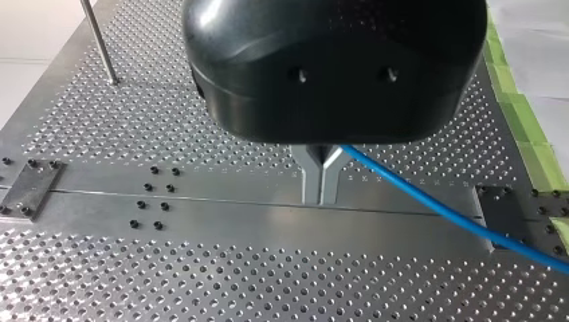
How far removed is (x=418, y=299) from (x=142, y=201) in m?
0.361

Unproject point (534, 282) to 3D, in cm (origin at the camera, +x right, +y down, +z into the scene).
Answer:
(28.7, 12.7, 47.7)

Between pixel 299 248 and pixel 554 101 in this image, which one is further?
pixel 554 101

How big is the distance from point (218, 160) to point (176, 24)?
39.0 centimetres

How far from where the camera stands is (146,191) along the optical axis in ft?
1.815

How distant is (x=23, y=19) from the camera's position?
167.9cm

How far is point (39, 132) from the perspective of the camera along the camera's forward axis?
62.3 centimetres

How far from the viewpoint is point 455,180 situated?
1.892 feet

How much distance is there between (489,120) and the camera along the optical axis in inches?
25.94

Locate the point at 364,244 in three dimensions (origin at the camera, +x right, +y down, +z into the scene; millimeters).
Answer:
(93, 88, 506)

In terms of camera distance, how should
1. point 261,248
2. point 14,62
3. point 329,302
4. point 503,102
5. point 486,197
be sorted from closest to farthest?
point 329,302
point 261,248
point 486,197
point 503,102
point 14,62

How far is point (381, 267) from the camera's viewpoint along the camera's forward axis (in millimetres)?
485

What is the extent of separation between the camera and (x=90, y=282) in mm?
466

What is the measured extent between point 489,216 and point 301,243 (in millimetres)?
249

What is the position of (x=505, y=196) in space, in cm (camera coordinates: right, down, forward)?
(29.2, 3.1, 55.3)

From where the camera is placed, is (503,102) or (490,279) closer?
(490,279)

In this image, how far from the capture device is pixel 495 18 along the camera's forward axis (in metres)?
0.871

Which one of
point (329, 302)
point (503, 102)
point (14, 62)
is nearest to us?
point (329, 302)

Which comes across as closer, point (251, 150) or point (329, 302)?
point (329, 302)

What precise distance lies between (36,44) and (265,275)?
1809mm

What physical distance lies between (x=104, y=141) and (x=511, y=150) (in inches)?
24.13

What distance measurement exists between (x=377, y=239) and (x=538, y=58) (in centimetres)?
55.2

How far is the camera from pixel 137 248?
0.496 metres
